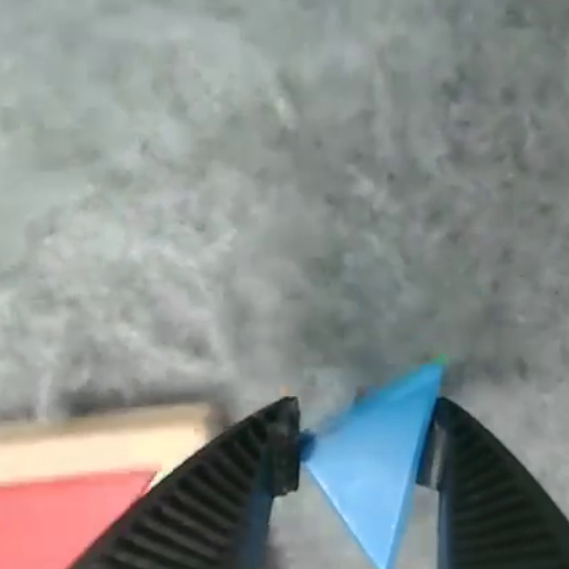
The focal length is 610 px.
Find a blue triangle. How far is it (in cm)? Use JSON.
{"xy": [363, 455], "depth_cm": 11.7}
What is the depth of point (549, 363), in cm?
12.3
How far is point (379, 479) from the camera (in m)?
0.12
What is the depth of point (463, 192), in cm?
11.1
